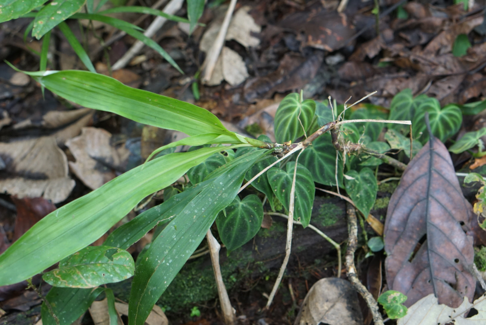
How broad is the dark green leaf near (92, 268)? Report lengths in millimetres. 36 millimetres
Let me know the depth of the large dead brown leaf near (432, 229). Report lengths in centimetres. 45.7 centimetres
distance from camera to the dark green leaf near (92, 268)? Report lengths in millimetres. 382 millimetres
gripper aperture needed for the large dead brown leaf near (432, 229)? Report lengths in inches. 3.6 inches
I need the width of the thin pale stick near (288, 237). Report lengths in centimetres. 0.4 centimetres
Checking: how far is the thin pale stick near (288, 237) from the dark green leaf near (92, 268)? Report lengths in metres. 0.181 metres
